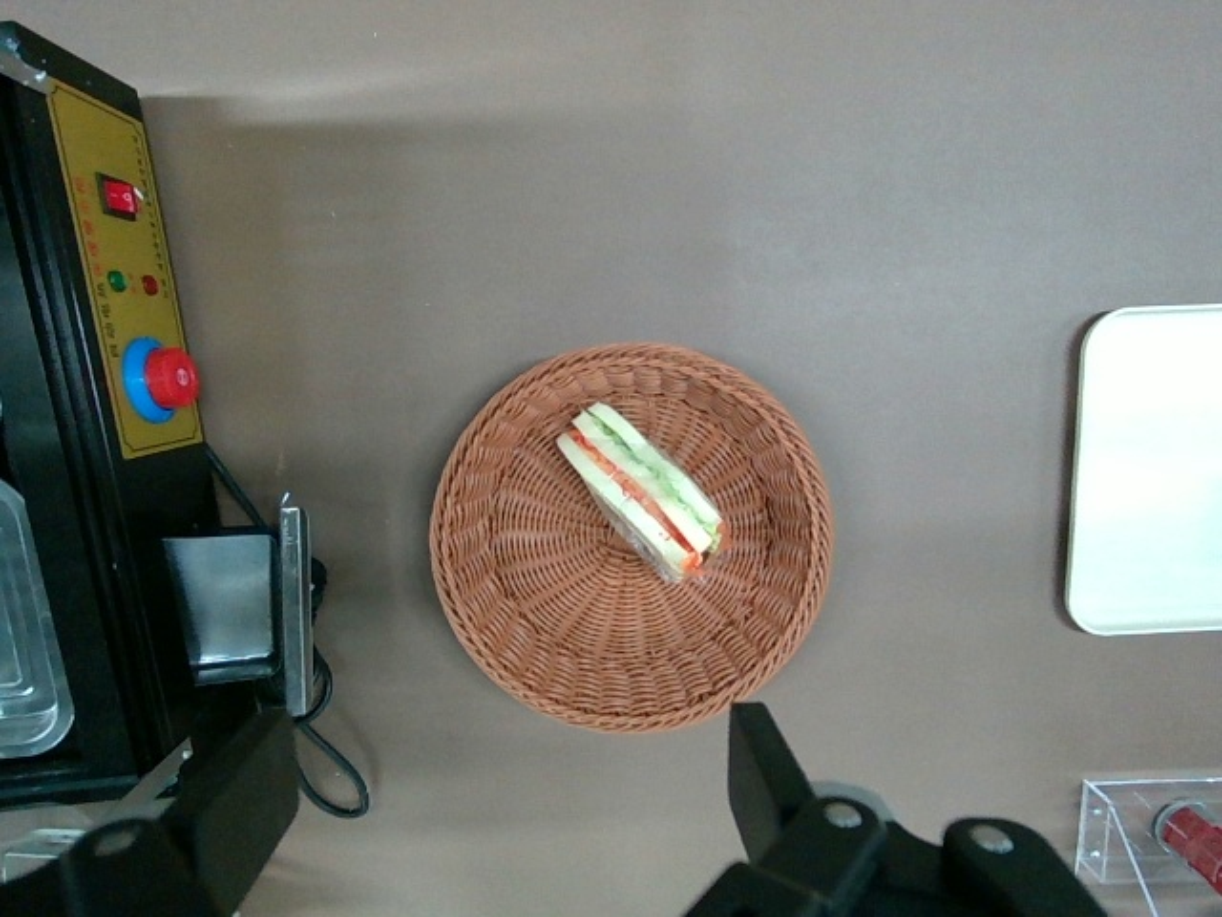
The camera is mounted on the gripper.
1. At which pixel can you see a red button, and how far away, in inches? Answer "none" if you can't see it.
(x=157, y=379), 19.2 inches
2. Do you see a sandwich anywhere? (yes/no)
Yes
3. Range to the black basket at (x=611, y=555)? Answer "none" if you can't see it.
none
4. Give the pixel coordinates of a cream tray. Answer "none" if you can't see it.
(x=1146, y=480)
